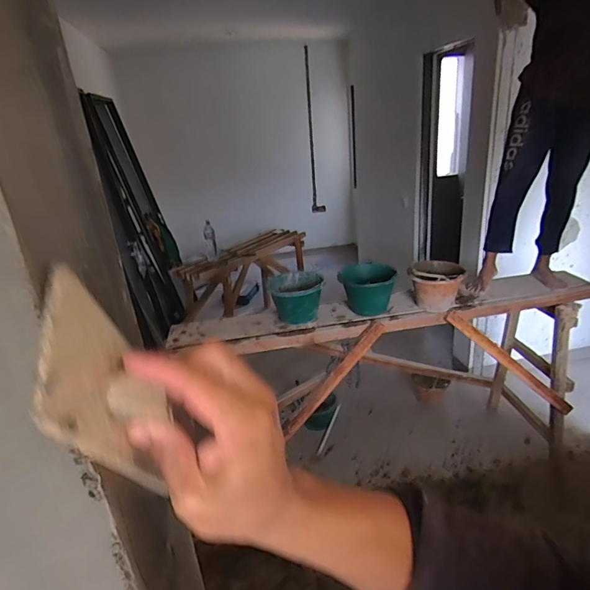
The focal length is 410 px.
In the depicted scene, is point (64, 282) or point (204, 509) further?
point (204, 509)

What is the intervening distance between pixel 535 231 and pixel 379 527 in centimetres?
228.4

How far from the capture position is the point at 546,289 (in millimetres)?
2045

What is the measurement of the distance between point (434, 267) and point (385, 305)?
1.018 ft

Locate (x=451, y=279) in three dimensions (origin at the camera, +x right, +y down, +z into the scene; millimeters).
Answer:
(680, -66, 1795)

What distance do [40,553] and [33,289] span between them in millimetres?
150

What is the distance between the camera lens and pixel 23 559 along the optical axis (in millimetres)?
219

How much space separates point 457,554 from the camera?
0.285 meters

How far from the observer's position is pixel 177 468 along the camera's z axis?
240 millimetres

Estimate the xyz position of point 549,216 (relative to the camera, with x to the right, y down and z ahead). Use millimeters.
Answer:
(1298, -401, 2113)

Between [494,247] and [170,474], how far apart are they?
2.189 metres

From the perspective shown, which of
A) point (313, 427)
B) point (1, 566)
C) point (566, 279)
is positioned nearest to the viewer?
point (1, 566)

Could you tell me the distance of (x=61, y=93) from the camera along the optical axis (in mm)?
236

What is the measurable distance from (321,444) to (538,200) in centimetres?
178.6

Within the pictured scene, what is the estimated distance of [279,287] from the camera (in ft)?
6.557

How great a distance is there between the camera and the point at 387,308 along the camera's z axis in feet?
6.333

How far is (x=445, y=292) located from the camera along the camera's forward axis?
1791mm

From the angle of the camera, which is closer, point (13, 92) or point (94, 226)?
point (13, 92)

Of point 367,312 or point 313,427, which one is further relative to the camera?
point 313,427

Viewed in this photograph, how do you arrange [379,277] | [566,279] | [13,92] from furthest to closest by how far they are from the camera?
[566,279], [379,277], [13,92]

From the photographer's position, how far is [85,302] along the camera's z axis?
20.5 centimetres

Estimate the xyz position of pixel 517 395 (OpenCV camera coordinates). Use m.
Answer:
(1.385, 0.630, 2.582)

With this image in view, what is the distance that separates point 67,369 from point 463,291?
2.028 metres
